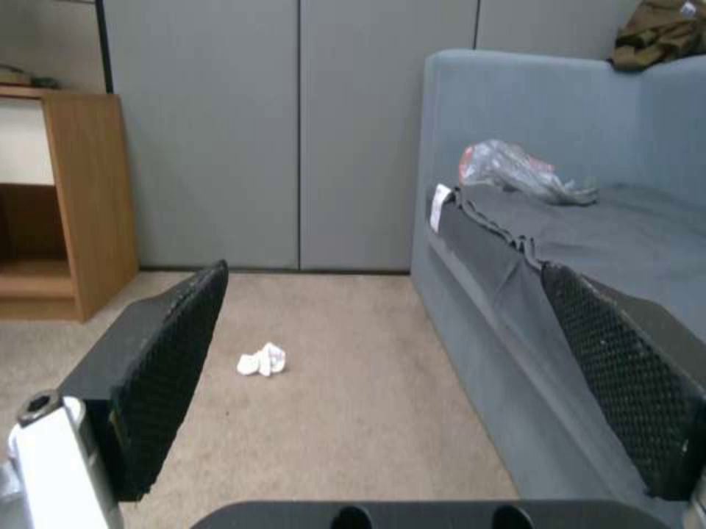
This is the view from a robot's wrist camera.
Operator: How far away does point [306, 194] sit from the point where this was shot? In m, please. Reply in plain English.
Robot: Point [306, 194] is at a depth of 1.37 meters.
Operator: Please report how much more distance separates the camera from point [173, 87] than from point [204, 402]. In m, please. Reply in plain English.
Robot: From the viewpoint, point [173, 87] is farther than point [204, 402] by approximately 0.44 meters.
Operator: Tell me if point [664, 26] is nearer to the camera than 1.8 meters.
Robot: yes
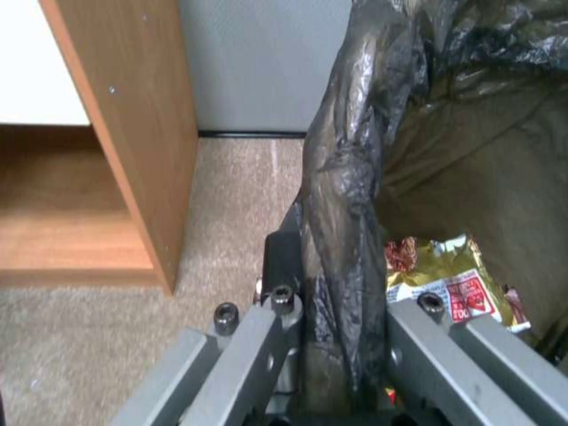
Operator: How far away does point [25, 187] sit from the point where this was shot? In m, please. Reply in plain English.
Robot: Point [25, 187] is at a depth of 0.55 meters.
Operator: Tell me if point [181, 53] is nearer to the camera than 0.27 meters.
Robot: no
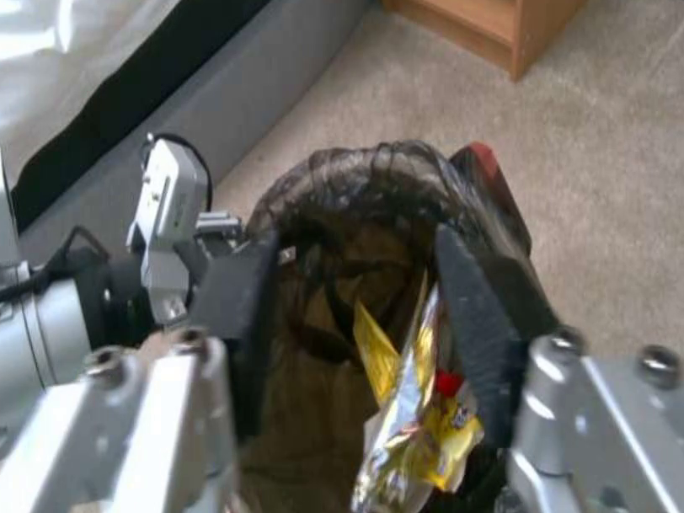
Operator: How far away does point [626, 230] sit from the point where this was shot? In m, please. Reply in plain English.
Robot: Point [626, 230] is at a depth of 0.72 meters.
Operator: Tell me if point [64, 33] is nearer to the camera than 0.48 meters.
Robot: no
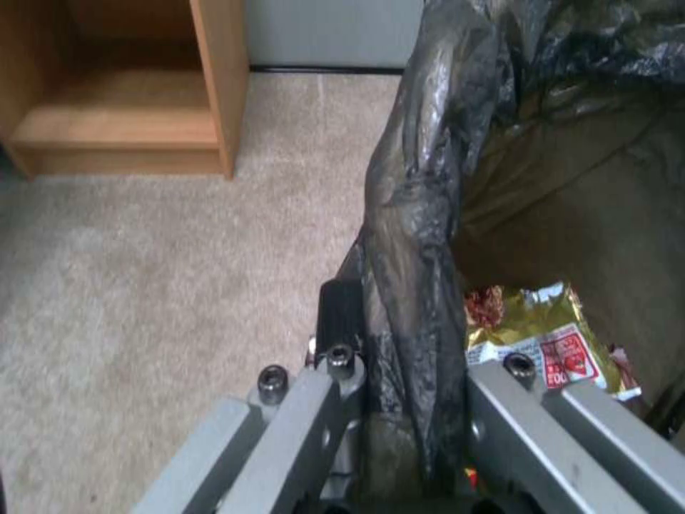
Operator: How far away does point [211, 273] sit from the point where this was shot? In m, please. Reply in plain English.
Robot: Point [211, 273] is at a depth of 0.65 meters.
Operator: Tell me if point [297, 270] is nearer to the camera than 0.9 meters.
Robot: yes
